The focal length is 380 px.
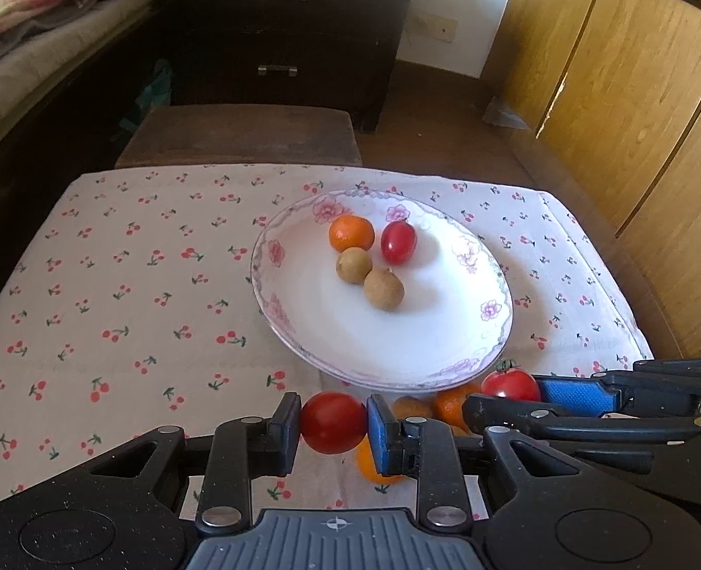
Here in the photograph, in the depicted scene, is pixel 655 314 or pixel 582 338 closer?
pixel 582 338

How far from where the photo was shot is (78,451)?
16.2cm

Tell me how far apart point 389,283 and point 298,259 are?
7.1cm

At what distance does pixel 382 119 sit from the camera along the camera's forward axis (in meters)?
1.038

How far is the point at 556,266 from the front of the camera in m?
0.348

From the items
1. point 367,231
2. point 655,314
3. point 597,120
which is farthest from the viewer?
point 597,120

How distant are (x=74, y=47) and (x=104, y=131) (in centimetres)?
17.7

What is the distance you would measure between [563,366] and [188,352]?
27.9cm

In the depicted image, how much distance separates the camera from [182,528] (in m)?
0.052

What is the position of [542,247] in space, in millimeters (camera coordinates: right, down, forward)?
(201, -42, 364)

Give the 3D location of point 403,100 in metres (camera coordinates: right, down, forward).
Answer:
(0.179, -0.619, 1.172)

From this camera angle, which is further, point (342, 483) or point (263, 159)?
point (263, 159)

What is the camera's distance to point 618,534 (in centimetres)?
4.4

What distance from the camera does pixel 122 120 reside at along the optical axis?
55.3 centimetres

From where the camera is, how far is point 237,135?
1.341 feet

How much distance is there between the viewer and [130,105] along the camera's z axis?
0.581 m

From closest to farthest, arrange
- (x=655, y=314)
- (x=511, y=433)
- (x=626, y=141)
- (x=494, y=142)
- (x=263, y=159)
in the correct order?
(x=511, y=433), (x=263, y=159), (x=655, y=314), (x=626, y=141), (x=494, y=142)

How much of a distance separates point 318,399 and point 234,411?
0.091 metres

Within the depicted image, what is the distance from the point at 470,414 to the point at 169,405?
6.52 inches

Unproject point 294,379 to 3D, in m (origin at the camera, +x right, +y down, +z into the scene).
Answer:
(-0.034, 0.058, 0.227)

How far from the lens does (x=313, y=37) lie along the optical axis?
2.428 ft

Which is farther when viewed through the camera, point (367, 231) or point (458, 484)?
point (367, 231)

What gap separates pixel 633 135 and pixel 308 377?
85.1cm
